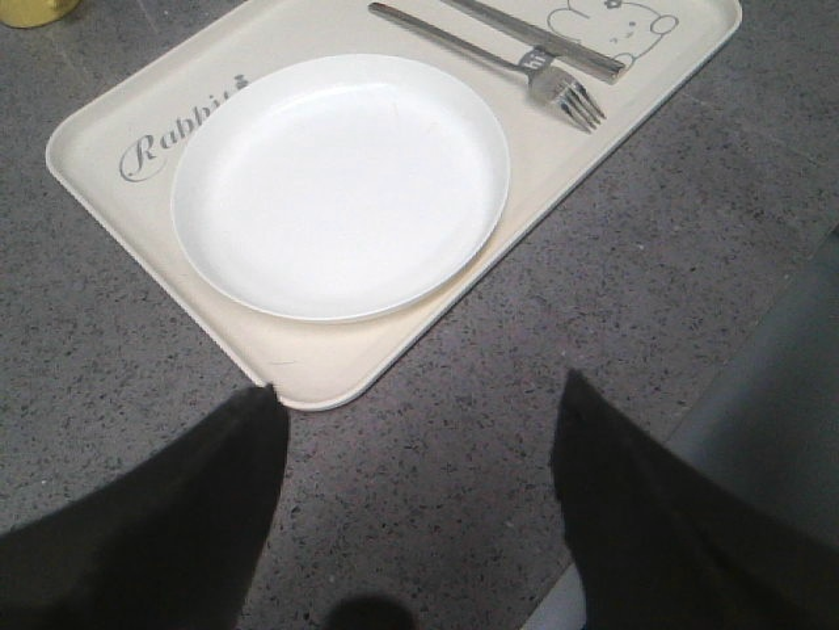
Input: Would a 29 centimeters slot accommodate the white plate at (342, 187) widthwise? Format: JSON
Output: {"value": true}
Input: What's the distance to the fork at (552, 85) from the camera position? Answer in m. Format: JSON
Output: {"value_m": 0.374}
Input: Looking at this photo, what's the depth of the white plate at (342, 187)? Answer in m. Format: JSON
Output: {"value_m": 0.365}
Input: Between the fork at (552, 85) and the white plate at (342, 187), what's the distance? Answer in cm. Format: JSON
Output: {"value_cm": 13.5}
